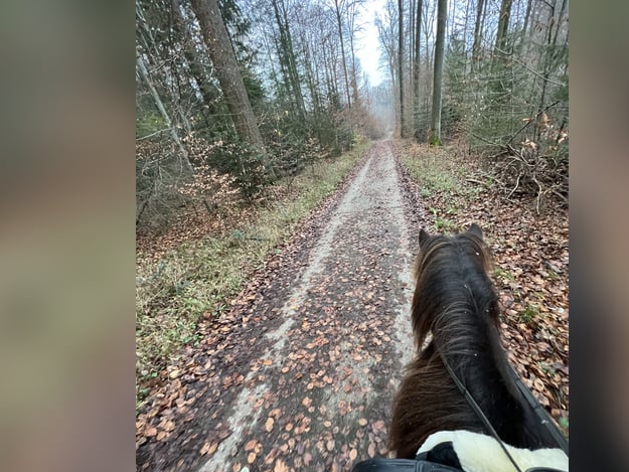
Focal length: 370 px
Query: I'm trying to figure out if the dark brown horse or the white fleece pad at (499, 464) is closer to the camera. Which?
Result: The white fleece pad
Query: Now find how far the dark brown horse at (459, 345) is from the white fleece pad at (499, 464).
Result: 35.1 centimetres
